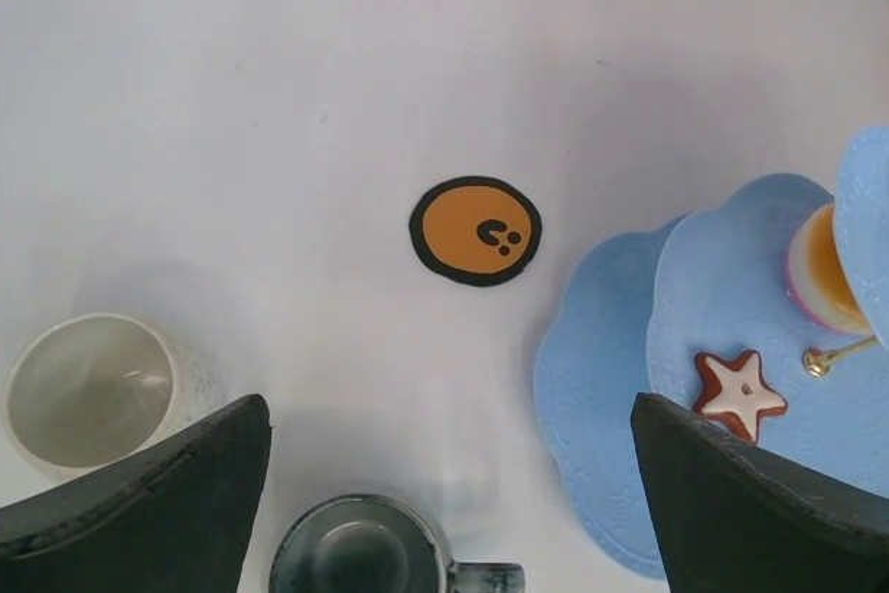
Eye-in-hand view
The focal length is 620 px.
From the camera's view, which side of the white mug @ (91, 394) should I push, left or right, to slide it away from the grey-green mug @ (355, 586)?
A. left
B. right
B. right

If a tool sweeps the grey-green mug @ (355, 586) rightward in the camera image, does the grey-green mug @ (355, 586) get closer to the orange tart @ (817, 270)?
A. yes
B. no
A. yes

Would nudging the orange tart @ (817, 270) a little to the right in the camera's view make the gap between the orange tart @ (817, 270) and the gripper larger or smaller?
A. larger
B. smaller
A. larger

To grab the white mug @ (91, 394), should the operator jog the gripper to the left or right, as seen in the camera image?
A. left
B. right
A. left

